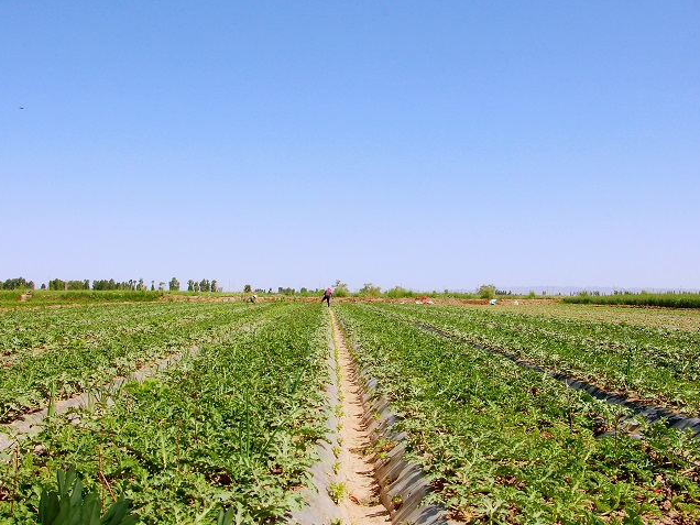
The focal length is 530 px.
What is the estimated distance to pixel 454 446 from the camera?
16.8 feet

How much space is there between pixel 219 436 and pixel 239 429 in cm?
19

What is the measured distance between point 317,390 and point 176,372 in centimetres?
247

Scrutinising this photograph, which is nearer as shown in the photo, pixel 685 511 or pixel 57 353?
pixel 685 511

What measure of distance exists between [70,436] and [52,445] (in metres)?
0.17

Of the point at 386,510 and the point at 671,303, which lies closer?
the point at 386,510

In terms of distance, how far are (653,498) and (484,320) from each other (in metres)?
20.4

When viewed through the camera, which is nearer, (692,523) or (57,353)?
(692,523)

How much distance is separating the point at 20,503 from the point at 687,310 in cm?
5237

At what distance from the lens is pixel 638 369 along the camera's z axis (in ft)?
31.9

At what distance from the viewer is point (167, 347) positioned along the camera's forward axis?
13420 millimetres

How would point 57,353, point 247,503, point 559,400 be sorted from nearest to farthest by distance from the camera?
point 247,503 → point 559,400 → point 57,353

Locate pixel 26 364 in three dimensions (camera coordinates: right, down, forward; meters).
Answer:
(-5.51, 1.76, 9.26)

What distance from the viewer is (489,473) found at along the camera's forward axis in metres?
4.41

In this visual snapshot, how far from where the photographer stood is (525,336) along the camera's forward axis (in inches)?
652

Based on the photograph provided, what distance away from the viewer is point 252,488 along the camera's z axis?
3774 mm

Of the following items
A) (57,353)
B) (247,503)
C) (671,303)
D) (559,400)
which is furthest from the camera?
(671,303)

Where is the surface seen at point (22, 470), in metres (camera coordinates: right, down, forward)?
(-2.71, 1.73, 4.49)

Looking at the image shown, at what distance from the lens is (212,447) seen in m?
4.63

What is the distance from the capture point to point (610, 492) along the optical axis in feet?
13.8

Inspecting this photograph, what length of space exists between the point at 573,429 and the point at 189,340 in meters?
10.8

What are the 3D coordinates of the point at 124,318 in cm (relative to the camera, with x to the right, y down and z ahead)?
(-963, 242, 2307)

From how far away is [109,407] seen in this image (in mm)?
6475
